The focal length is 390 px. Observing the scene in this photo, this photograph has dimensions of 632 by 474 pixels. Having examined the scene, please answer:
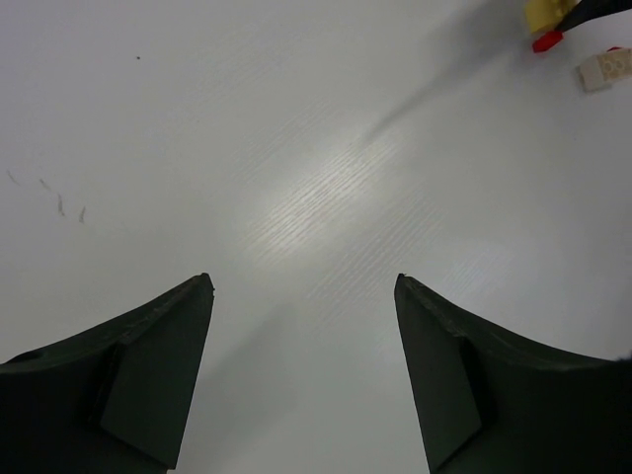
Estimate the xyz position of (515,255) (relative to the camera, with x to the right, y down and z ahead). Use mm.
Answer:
(197, 18, 386)

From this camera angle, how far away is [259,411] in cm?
31.5

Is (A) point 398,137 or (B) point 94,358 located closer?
(B) point 94,358

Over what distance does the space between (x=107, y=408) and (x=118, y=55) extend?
331mm

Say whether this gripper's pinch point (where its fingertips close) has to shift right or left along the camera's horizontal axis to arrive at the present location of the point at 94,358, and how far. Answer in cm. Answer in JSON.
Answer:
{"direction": "left", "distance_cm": 3.6}

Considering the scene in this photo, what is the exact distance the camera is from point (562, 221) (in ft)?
1.32

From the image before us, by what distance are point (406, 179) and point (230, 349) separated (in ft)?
0.72

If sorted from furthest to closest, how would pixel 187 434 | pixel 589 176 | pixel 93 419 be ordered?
pixel 589 176 > pixel 187 434 > pixel 93 419

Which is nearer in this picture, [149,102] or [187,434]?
[187,434]

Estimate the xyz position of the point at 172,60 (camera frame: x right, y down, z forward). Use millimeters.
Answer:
(-126, -152, 329)

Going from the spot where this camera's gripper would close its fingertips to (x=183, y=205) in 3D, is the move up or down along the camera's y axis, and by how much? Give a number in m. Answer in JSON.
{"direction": "up", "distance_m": 0.045}

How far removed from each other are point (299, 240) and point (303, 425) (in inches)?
6.11

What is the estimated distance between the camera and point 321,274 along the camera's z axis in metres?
0.34

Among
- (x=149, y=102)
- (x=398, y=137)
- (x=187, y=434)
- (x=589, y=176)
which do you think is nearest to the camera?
(x=187, y=434)

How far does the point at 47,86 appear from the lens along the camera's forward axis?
1.002ft

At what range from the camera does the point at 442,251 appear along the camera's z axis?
36.8 cm

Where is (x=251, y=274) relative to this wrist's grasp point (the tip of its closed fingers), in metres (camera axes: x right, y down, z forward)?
(-0.051, 0.012, 0.176)

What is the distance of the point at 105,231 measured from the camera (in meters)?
0.30

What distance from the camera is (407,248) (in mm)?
360

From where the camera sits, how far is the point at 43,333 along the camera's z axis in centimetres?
28.7

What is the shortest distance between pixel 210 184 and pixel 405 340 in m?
0.24

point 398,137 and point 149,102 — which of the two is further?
point 398,137

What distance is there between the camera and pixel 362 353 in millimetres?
340

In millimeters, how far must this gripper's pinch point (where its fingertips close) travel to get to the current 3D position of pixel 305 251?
189

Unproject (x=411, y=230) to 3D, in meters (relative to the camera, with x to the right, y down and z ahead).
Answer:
(0.086, -0.006, 0.363)

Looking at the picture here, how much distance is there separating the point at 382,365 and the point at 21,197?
32.3 centimetres

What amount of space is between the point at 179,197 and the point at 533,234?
34.5 cm
